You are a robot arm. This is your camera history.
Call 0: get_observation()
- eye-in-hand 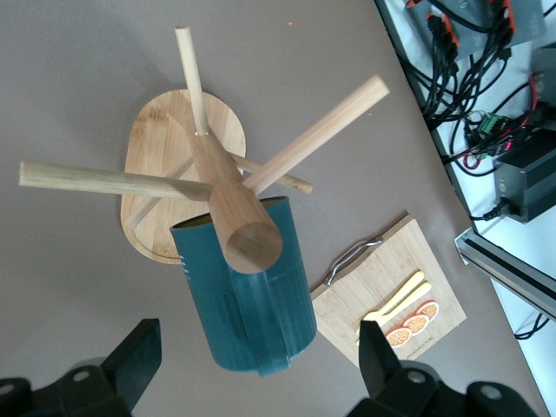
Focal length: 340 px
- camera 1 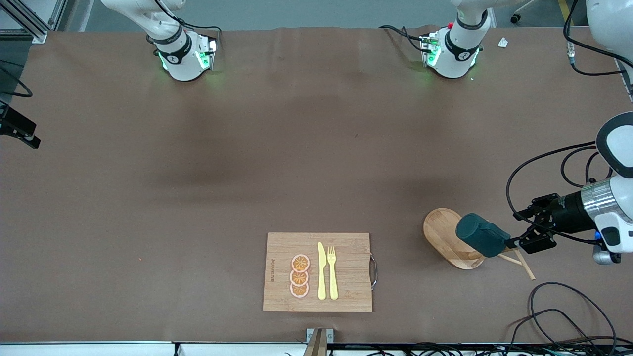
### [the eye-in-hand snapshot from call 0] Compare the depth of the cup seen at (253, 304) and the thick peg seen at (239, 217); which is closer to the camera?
The thick peg.

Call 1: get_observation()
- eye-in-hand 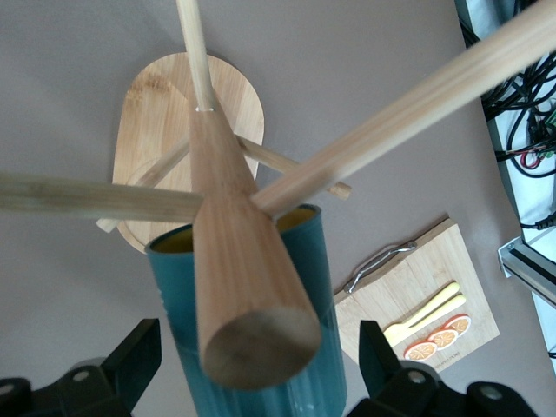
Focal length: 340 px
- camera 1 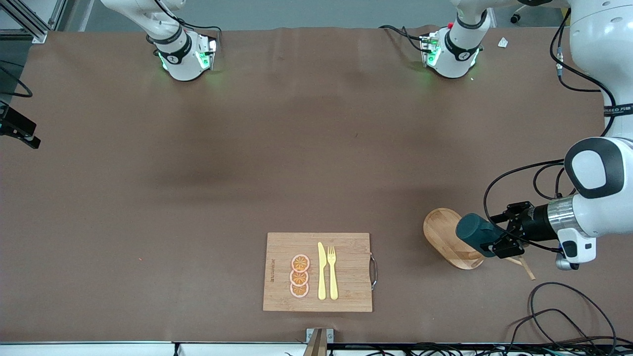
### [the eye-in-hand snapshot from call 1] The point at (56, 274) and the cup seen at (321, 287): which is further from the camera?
The point at (56, 274).

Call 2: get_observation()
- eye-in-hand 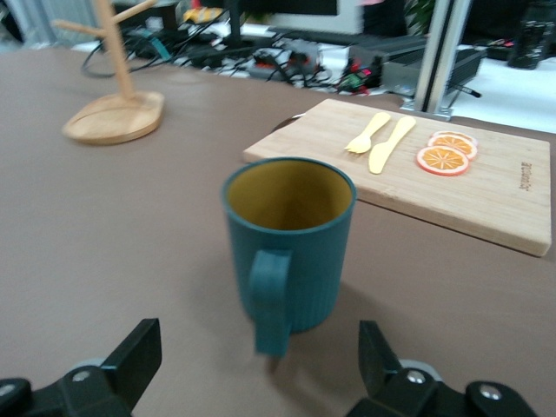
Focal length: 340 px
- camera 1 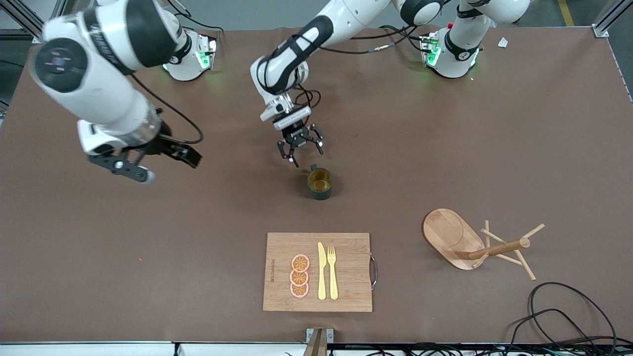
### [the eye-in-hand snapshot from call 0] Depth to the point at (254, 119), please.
40.4 cm.

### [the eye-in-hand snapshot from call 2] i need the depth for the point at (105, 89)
69.5 cm.

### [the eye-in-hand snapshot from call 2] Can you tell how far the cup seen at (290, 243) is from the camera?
18.1 cm.

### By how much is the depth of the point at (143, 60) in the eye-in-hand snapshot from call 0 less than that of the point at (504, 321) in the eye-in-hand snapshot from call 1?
29.3 cm.

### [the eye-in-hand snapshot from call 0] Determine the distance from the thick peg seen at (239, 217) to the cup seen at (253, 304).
6.1 cm.

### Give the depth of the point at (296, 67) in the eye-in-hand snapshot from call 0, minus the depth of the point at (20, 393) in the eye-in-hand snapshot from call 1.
29.6 cm.

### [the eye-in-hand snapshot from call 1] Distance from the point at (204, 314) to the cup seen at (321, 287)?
6.3 cm.

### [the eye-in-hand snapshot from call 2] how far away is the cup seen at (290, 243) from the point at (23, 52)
122.2 cm.

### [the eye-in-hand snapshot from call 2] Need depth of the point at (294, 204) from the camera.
25.8 cm.

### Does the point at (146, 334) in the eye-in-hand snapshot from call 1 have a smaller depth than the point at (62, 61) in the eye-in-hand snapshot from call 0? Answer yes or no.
Yes.

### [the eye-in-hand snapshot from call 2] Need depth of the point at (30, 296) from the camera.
26.1 cm.

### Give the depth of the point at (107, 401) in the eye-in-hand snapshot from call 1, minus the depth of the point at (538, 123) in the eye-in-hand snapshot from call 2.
-45.5 cm.

